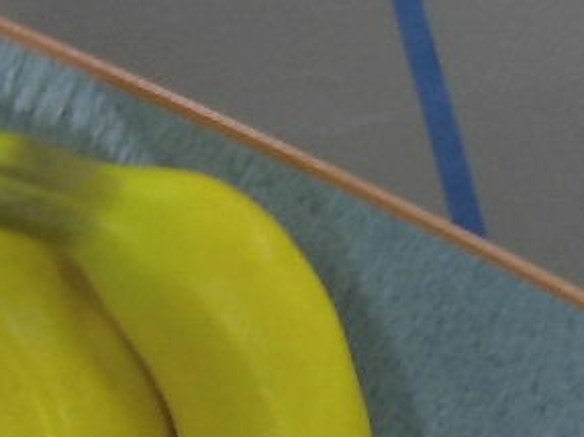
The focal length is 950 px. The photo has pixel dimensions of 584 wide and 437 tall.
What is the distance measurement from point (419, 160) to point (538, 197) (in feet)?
0.13

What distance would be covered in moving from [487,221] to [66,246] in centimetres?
14.5

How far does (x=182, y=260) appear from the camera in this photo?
193 mm

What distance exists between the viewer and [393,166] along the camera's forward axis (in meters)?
0.29

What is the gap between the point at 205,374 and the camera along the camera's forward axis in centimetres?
19.6

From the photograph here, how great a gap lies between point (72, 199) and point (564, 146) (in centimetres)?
17.3

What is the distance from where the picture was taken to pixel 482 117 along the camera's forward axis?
0.30 metres

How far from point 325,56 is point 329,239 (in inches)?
3.43

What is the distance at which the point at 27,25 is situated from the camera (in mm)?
283

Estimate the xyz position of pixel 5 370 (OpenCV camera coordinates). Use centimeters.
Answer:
(-5.5, 2.9, 19.7)

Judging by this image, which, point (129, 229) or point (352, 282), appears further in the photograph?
point (352, 282)

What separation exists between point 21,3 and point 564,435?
19.3 centimetres

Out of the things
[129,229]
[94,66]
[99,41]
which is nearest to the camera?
[129,229]

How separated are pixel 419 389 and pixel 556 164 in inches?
4.18

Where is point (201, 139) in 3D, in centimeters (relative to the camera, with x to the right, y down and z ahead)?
(-2.1, -1.8, 22.3)

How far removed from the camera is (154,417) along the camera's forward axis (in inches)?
7.99

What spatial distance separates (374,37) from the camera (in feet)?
0.97

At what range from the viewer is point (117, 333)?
20.3 centimetres

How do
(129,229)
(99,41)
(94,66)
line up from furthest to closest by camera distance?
(99,41)
(94,66)
(129,229)

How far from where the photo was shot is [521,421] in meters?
0.23

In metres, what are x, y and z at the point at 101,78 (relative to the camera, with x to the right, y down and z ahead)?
(-0.042, -0.032, 0.221)

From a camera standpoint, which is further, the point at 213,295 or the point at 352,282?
the point at 352,282

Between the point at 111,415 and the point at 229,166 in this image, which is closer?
the point at 111,415
